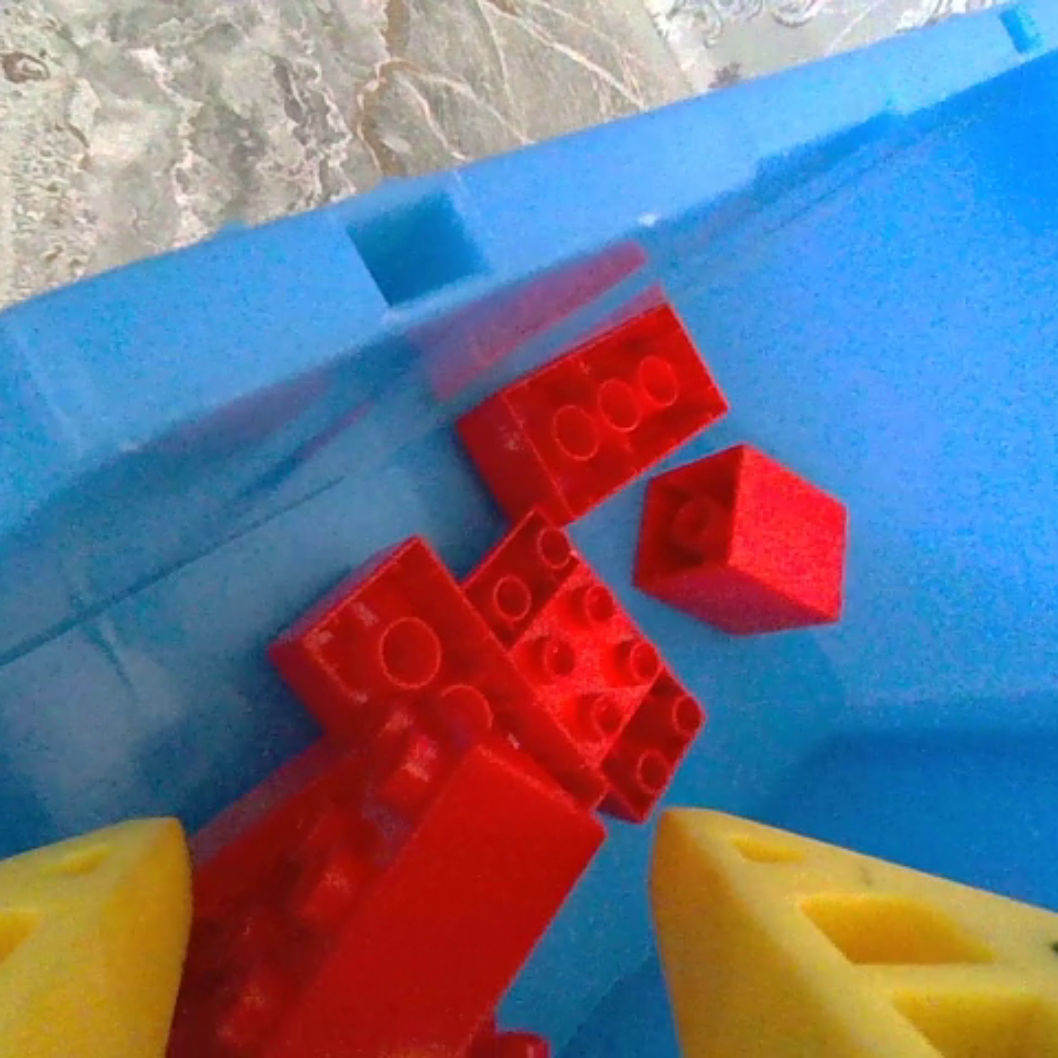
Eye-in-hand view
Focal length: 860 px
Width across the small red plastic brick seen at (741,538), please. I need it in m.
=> 0.048 m
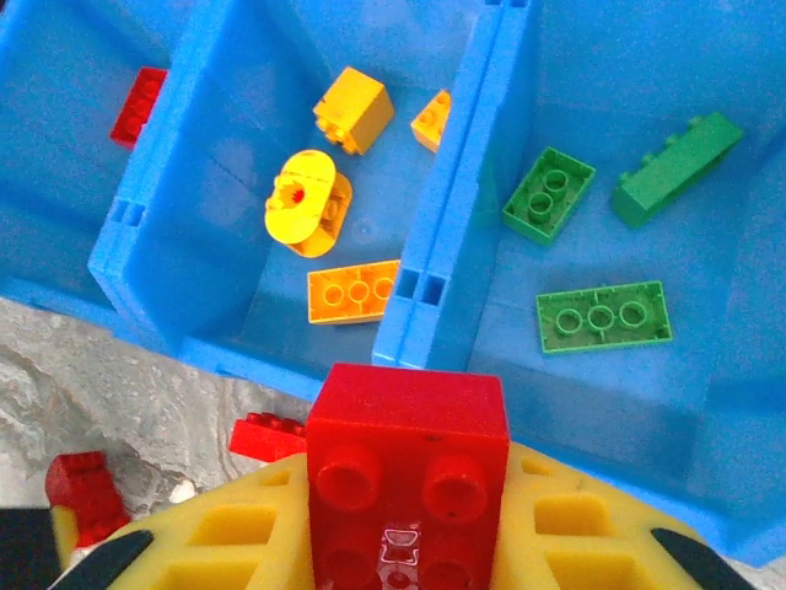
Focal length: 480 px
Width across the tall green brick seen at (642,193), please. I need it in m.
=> 0.022 m
